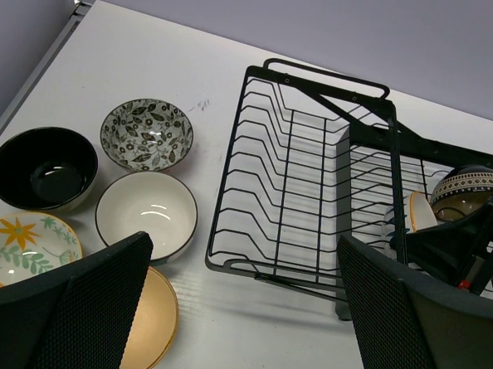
**Question:** Determine if the end effector, advanced 40 cm along its pointing direction, would still be short of the smooth white bowl at (151, 202). Yes or no?
**Answer:** no

**Question:** To center the gripper on the smooth white bowl at (151, 202), go left or right? Reply in plain English.
**Answer:** I'm going with left.

